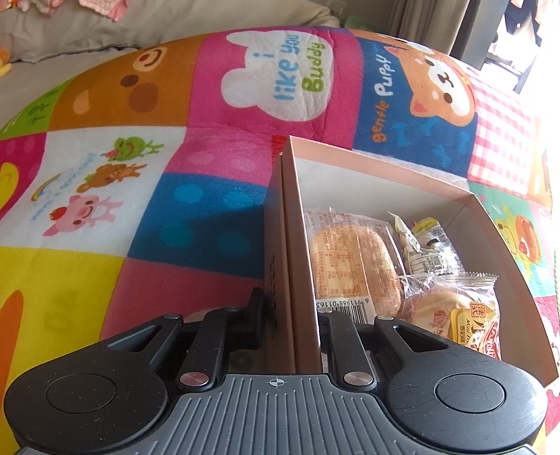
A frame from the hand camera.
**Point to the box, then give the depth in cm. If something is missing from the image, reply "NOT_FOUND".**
(509, 269), 15.9 cm

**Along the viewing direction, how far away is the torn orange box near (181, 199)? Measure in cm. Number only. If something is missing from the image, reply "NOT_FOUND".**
NOT_FOUND

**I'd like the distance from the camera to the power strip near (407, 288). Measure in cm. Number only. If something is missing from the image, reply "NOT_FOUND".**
NOT_FOUND

